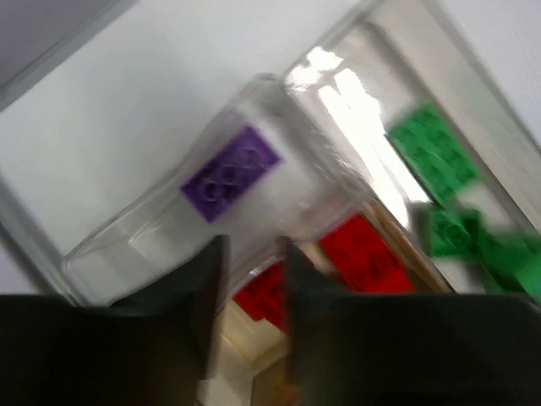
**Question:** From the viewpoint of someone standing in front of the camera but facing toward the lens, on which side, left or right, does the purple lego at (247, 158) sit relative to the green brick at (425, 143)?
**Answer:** right

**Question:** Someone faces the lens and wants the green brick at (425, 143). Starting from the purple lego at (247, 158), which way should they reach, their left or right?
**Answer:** left

